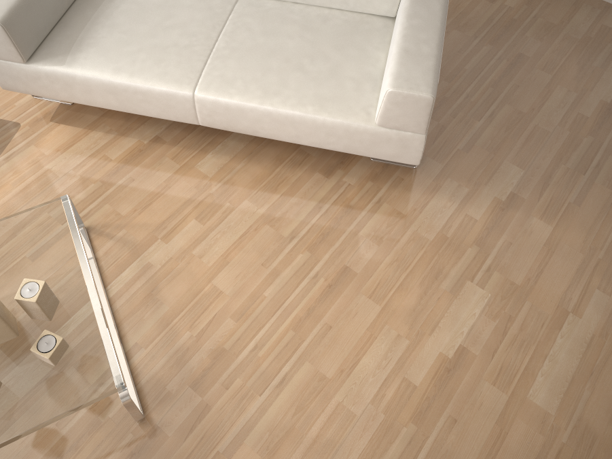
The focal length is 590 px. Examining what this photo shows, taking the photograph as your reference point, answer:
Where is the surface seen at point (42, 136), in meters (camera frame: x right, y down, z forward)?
(-1.15, -0.40, 2.58)

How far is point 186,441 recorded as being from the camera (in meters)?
1.95

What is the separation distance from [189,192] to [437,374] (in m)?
1.16

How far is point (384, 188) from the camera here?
244 cm

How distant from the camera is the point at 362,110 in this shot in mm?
2150

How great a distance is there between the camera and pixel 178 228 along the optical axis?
2339 mm

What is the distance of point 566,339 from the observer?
2115 millimetres

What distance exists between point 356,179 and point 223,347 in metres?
0.85

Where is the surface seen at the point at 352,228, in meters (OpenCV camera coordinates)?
(0.18, -0.01, 2.34)

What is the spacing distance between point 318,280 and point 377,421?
0.51 meters

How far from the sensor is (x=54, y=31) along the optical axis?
2.37m

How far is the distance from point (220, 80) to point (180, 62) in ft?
0.62

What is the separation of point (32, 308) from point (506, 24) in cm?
255

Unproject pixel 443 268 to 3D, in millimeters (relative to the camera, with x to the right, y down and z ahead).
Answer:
(512, 140, 2252)

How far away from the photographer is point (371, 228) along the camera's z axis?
2341mm

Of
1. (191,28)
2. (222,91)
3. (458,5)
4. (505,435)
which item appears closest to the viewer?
(505,435)

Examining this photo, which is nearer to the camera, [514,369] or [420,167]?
[514,369]

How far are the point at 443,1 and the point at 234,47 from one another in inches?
33.0

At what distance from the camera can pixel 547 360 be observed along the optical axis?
2.08 meters

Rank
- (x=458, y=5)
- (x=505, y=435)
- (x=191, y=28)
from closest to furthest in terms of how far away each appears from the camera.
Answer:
(x=505, y=435)
(x=191, y=28)
(x=458, y=5)

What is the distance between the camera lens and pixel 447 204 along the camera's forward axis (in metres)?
2.40

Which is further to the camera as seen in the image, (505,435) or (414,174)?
(414,174)

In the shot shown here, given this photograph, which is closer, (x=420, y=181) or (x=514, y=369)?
(x=514, y=369)
